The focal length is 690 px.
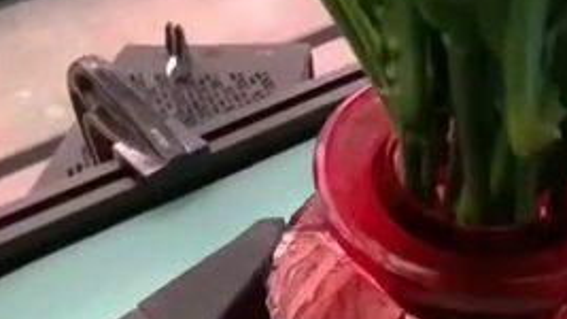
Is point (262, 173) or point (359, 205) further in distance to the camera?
point (262, 173)

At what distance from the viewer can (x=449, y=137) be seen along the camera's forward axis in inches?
2.75

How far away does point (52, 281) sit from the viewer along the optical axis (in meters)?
0.247

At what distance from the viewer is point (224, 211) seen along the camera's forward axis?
260 millimetres

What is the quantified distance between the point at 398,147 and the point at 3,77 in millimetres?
2103

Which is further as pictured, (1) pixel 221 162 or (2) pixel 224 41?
(2) pixel 224 41

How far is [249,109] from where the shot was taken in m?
0.280

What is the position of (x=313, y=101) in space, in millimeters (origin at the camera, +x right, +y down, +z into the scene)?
(13, -24, 278)

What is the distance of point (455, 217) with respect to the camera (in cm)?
7.2

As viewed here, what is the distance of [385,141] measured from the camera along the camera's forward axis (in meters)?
0.084

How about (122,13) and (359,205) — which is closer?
(359,205)

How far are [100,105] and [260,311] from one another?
0.214m

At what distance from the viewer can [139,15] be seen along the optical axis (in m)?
2.173

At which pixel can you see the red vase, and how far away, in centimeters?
(468, 305), 6.8 centimeters

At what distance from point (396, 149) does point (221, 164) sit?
19.2 centimetres

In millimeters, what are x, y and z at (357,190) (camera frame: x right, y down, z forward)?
(9, 3, 79)

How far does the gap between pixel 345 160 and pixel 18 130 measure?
185.7 cm

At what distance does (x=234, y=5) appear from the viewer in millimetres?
2135
